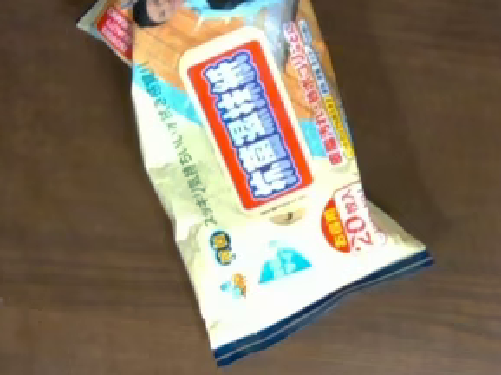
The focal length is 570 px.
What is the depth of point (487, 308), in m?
0.358
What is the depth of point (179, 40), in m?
0.297
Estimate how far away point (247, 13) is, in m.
0.296
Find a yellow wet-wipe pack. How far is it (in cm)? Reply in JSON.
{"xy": [285, 240], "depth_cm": 32.0}
